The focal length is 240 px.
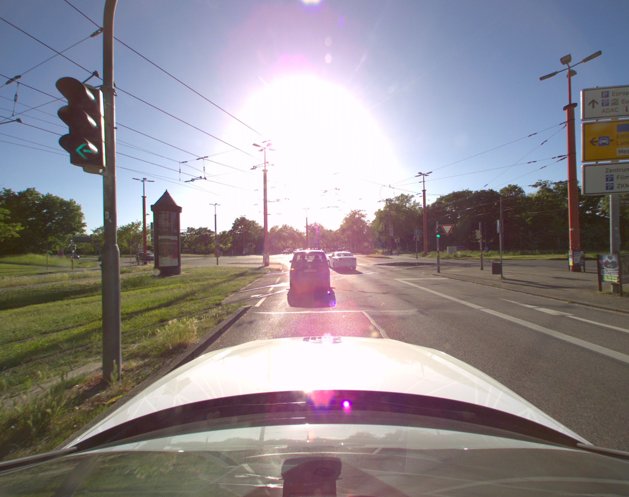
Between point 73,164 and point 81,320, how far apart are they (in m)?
4.87

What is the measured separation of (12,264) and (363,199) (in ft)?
154

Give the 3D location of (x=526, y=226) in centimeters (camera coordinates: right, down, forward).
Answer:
(3954, -382, 4484)

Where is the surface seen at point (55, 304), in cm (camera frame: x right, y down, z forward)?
(-785, 169, 701)

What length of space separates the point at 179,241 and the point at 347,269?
12.2 meters

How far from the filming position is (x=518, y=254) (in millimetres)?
30527

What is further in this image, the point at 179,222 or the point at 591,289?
the point at 179,222

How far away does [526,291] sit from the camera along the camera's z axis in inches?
328

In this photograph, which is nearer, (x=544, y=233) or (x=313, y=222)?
(x=544, y=233)

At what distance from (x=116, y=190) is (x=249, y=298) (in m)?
5.68

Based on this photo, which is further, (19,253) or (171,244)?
(19,253)

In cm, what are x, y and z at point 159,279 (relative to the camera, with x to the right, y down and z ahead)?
(-790, 157, 1166)

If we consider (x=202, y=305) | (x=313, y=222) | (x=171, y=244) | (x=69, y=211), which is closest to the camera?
(x=202, y=305)

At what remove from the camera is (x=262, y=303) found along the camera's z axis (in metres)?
6.93

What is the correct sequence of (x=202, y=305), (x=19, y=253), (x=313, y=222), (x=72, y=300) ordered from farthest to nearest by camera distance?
(x=313, y=222) → (x=19, y=253) → (x=72, y=300) → (x=202, y=305)

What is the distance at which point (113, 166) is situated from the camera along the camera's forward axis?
273 cm

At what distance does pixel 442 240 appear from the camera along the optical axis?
59565 millimetres

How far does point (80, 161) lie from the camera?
253 cm

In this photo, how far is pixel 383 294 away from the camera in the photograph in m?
8.49

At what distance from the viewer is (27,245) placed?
37.7 m

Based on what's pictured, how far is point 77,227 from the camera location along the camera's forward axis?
147 feet

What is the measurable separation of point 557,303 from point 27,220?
6319 centimetres

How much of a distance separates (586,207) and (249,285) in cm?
6290
